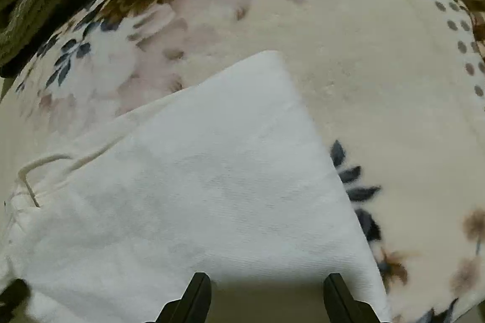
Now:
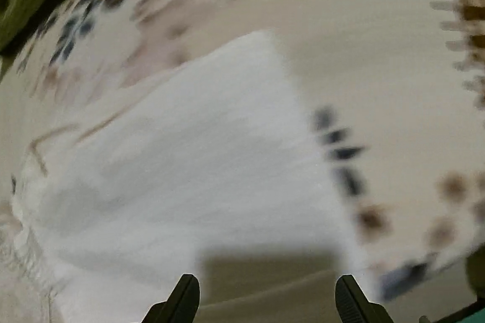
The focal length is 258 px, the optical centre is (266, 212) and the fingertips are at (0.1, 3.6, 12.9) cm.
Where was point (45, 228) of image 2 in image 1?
[27, 261]
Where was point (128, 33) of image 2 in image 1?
[125, 57]
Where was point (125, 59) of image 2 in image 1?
[120, 85]
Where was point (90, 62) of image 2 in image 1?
[85, 87]
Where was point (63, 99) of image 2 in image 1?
[57, 126]
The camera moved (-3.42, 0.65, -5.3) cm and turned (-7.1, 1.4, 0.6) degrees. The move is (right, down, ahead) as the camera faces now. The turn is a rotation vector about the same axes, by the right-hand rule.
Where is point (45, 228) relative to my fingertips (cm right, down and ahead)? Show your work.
Same point in image 1: (27, 261)
Lens distortion: too large to triangulate
Depth ≈ 18.5 cm
Right of the camera ≈ -22.0 cm
Down from the camera ≈ 1.6 cm
Offset = (right, down, depth) − fingertips = (-22.0, 1.6, 18.5) − (0.1, 3.6, 12.9) = (-22.1, -2.0, 5.6) cm
Would closing now pinch that exact spot? no
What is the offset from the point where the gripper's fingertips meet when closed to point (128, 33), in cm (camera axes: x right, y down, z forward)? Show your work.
Same point in image 1: (125, 57)
Lens distortion: too large to triangulate
Depth ≈ 16.6 cm
Right of the camera ≈ -12.5 cm
Down from the camera ≈ -16.2 cm
Offset = (right, down, depth) − fingertips = (-12.5, -16.2, 16.6) − (0.1, 3.6, 12.9) = (-12.6, -19.8, 3.7) cm
Would closing now pinch that exact spot? no
